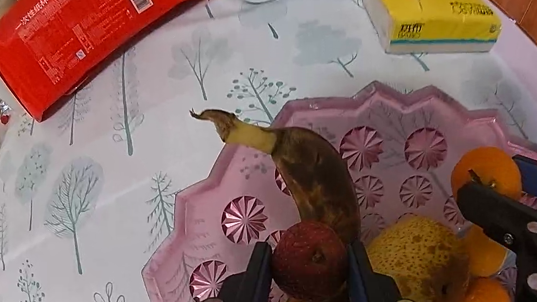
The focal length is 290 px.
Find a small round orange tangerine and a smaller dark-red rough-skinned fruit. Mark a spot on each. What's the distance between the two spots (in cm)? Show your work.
Small round orange tangerine: at (487, 165), depth: about 12.3 cm
Smaller dark-red rough-skinned fruit: at (310, 262), depth: about 10.5 cm
Difference in the image plane: about 9.4 cm
Depth difference = 12.3 - 10.5 = 1.8 cm
Distance = sqrt(difference in the image plane^2 + depth difference^2) = sqrt(9.4^2 + 1.8^2) = 9.6 cm
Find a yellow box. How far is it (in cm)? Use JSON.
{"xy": [415, 16], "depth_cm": 22.7}
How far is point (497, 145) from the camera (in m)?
0.16
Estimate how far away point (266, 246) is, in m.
0.11
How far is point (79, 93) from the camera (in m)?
0.29
